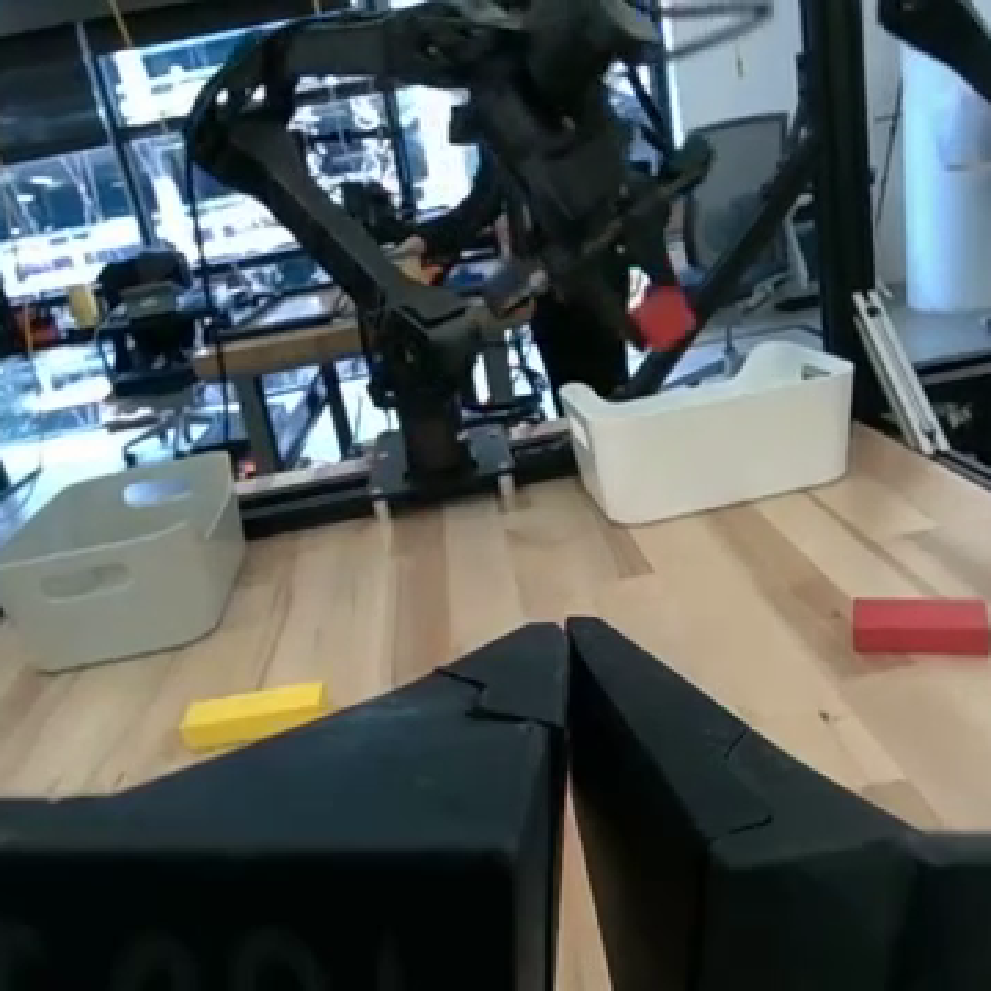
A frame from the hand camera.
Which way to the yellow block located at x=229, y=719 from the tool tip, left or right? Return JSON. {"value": "left"}
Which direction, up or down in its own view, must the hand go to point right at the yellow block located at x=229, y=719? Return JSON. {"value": "down"}
